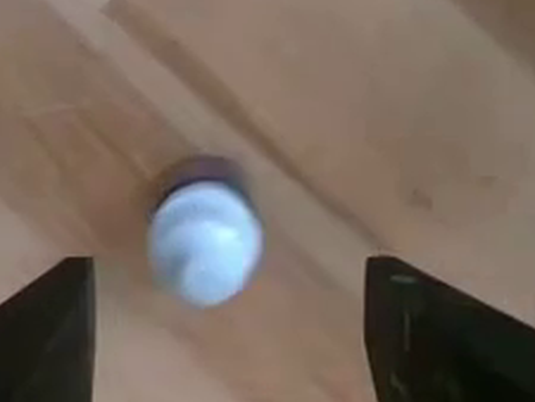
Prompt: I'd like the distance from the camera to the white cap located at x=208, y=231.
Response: 11.6 cm

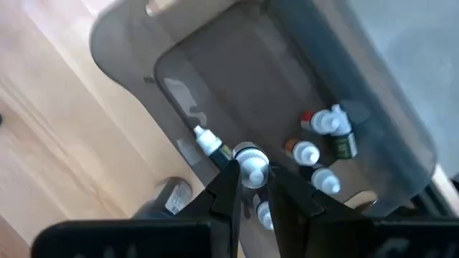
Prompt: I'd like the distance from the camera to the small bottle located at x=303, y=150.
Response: 17.7 cm

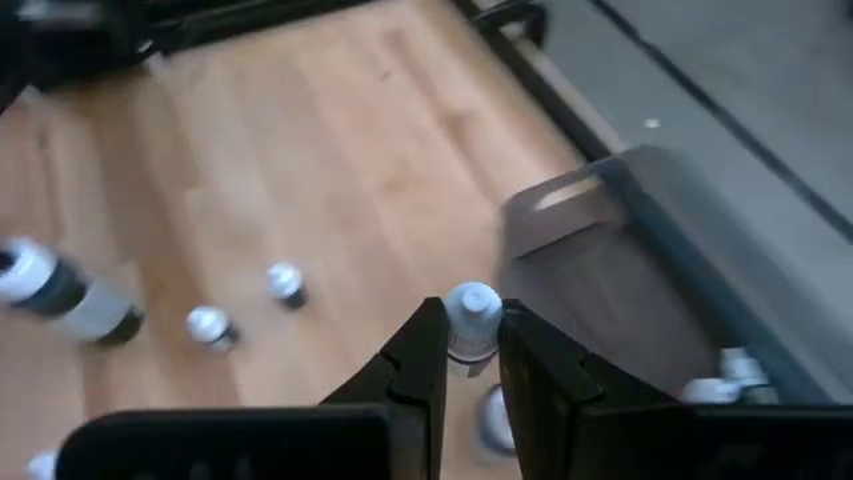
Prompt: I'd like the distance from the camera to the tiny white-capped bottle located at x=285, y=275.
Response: 27.3 cm

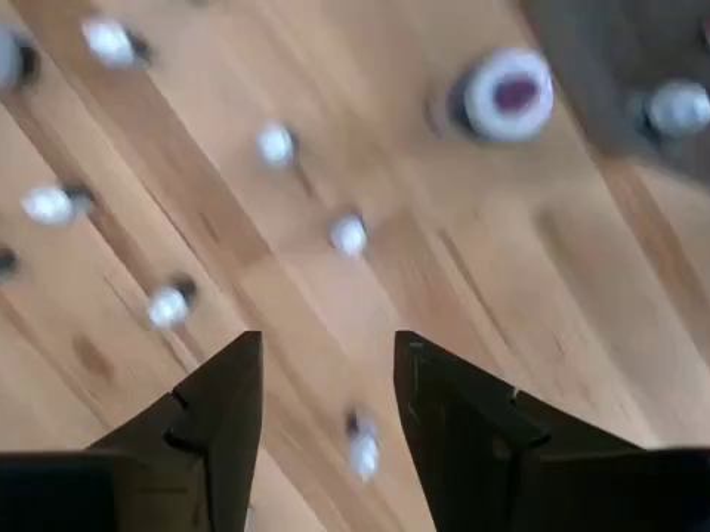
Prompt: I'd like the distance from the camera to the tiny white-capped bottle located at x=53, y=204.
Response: 26.7 cm

